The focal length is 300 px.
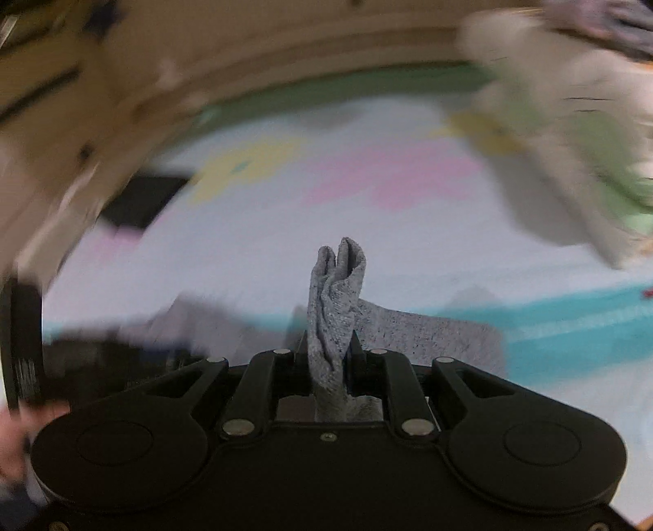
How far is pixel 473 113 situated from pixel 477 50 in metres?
0.181

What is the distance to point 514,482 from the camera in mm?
38

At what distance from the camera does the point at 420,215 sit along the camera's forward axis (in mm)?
392

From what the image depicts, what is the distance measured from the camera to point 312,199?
47.3 cm

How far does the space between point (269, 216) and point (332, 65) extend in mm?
904

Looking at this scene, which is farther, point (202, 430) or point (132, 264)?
point (132, 264)

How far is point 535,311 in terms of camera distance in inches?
10.17

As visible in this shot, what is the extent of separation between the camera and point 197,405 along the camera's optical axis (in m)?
0.063

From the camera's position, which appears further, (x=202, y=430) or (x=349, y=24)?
(x=349, y=24)

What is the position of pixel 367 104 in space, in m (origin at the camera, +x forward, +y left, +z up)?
(0.769, -0.095, 0.489)

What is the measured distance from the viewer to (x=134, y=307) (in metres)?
0.392

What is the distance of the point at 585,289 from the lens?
255 millimetres

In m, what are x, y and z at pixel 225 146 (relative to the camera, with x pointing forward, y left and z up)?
(0.775, 0.311, 0.369)

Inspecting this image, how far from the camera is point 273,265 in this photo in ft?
1.268

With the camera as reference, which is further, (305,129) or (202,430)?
(305,129)

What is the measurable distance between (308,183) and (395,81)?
2.339 feet

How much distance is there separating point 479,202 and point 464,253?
10.8 cm

